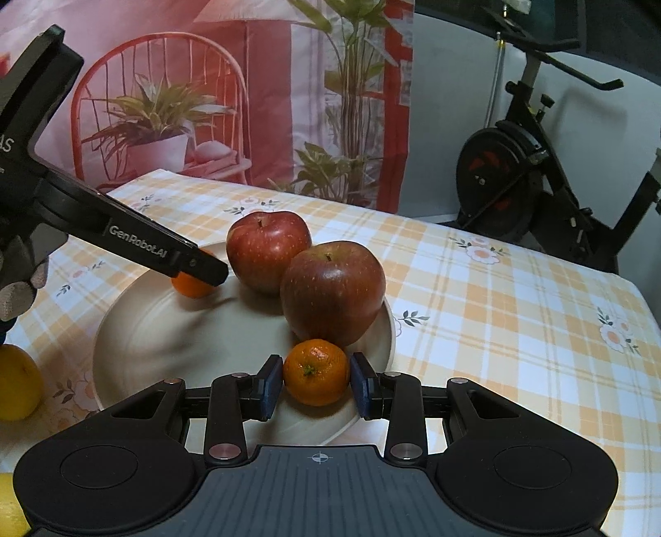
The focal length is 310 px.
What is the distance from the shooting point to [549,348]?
0.614 feet

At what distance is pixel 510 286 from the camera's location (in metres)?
0.249

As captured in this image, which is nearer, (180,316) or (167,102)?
(180,316)

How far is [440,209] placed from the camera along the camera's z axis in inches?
55.47

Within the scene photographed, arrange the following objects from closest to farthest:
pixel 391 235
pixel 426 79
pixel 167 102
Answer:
pixel 391 235 < pixel 167 102 < pixel 426 79

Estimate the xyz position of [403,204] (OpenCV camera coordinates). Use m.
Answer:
(0.412, -0.409, 1.406)

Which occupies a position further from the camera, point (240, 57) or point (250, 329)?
point (240, 57)

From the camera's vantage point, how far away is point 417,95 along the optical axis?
1.105m

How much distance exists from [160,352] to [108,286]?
125mm

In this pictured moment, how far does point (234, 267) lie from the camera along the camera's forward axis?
21.2cm

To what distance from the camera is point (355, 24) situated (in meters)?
0.567

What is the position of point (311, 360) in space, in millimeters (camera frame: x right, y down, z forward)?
(-2, 32, 134)

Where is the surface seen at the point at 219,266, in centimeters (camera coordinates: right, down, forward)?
(-6.7, -1.6, 20.5)

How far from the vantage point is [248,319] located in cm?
21.5

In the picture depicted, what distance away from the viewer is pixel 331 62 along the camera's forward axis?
617 millimetres

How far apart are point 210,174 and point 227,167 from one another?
44 mm

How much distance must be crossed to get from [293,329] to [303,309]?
2.0cm

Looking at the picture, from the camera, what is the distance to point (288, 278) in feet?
0.594

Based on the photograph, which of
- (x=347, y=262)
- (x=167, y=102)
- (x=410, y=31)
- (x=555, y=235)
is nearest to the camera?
(x=347, y=262)

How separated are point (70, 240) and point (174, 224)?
0.177 meters

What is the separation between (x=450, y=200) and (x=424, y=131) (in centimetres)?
36.4

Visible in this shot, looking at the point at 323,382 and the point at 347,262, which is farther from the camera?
the point at 347,262

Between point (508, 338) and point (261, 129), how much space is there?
0.682 m
